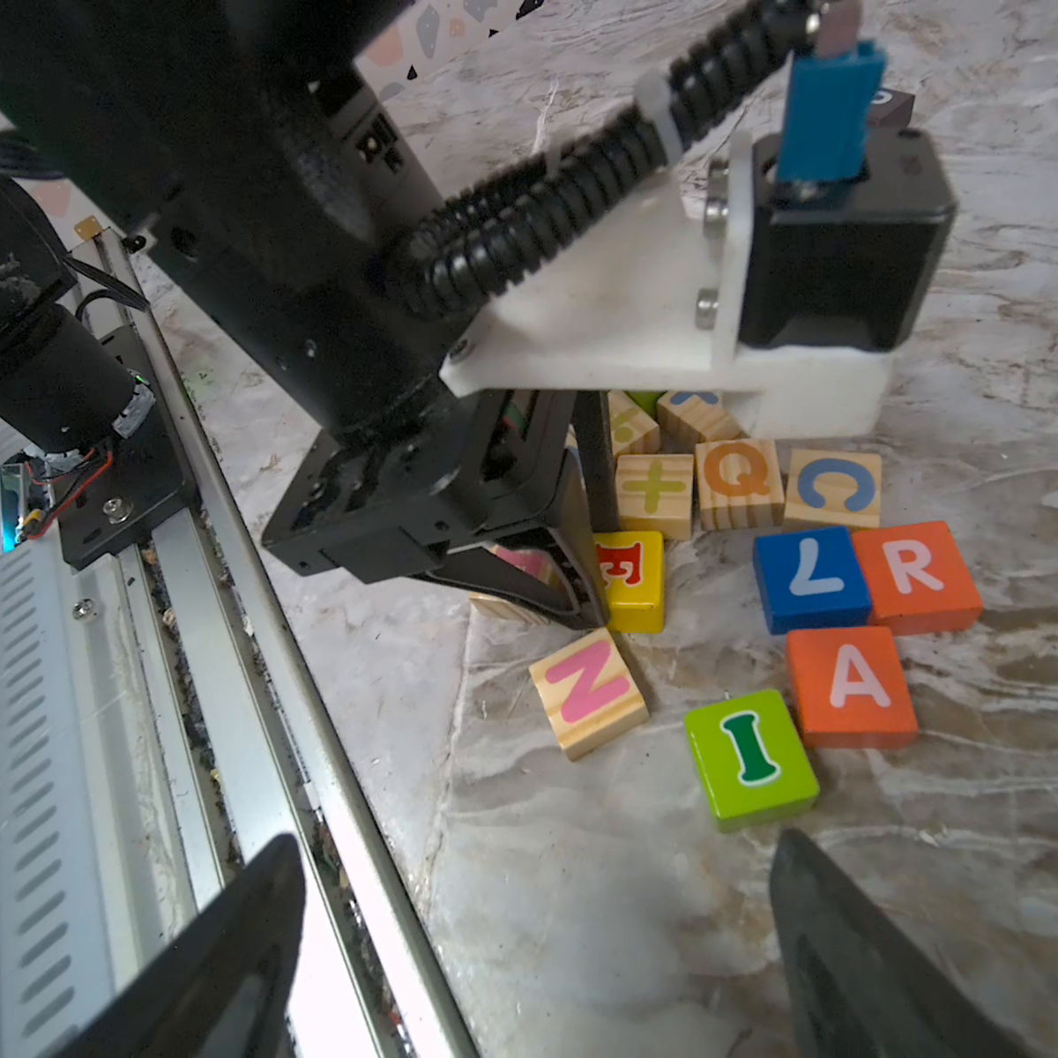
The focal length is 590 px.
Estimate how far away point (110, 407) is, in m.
0.339
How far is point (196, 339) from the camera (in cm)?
40.7
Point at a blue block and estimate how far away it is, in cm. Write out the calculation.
Pixel: (812, 585)
Opposite edges: (759, 587), (863, 574)
Span in the image = √((863 − 759)² + (587 − 574)²) = 105 px
Real span ≈ 3.2 cm
Depth = focal length × real span ÷ span in the image = 590 × 3.2 ÷ 105 = 18.0 cm
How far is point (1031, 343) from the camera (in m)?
0.238
